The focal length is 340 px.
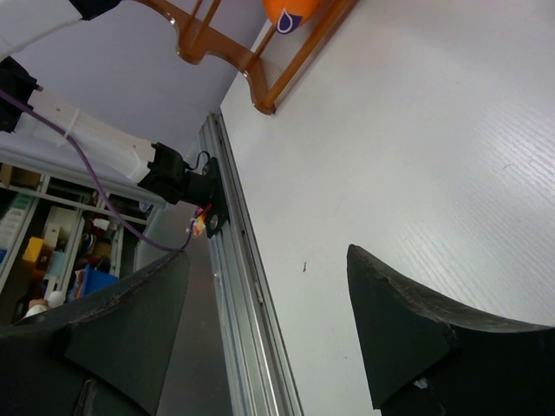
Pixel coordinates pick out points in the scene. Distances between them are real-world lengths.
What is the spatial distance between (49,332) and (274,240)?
414 mm

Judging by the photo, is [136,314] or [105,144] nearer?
[136,314]

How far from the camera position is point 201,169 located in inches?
32.00

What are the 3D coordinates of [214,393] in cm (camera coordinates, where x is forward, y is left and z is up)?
(48.8, 9.3, -26.2)

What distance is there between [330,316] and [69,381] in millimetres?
306

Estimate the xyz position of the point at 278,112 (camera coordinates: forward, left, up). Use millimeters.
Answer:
(568, 1, 163)

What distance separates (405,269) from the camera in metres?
0.291

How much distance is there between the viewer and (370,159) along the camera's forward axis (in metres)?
0.363

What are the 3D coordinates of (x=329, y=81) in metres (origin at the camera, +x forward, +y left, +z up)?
(0.467, -0.069, 0.176)

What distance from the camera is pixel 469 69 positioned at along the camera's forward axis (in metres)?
0.293

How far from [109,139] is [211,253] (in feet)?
0.842

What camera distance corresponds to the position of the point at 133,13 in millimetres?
709

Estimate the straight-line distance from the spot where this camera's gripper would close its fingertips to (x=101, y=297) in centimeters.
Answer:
7.3

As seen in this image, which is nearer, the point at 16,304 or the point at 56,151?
the point at 56,151

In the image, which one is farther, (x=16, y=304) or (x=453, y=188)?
(x=16, y=304)

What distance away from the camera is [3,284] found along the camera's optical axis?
6.246 feet

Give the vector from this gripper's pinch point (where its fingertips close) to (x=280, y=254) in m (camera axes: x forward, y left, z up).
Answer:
(0.303, -0.007, -0.038)

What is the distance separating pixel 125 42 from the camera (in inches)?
29.14

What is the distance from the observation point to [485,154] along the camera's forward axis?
10.25 inches

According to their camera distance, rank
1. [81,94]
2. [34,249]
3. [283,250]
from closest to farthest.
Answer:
[283,250] < [81,94] < [34,249]

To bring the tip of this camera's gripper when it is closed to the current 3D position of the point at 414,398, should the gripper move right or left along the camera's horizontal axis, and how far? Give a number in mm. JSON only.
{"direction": "right", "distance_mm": 35}

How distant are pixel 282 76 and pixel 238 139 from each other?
18.4cm

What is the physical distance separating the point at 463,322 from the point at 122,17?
85.2 cm

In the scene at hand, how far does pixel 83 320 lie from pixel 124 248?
2.733 m

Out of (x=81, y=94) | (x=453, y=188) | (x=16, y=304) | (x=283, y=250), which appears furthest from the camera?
(x=16, y=304)

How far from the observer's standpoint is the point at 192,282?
67.1cm

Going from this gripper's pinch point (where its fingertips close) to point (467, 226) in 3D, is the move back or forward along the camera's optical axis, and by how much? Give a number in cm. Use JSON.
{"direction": "forward", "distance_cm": 10.7}
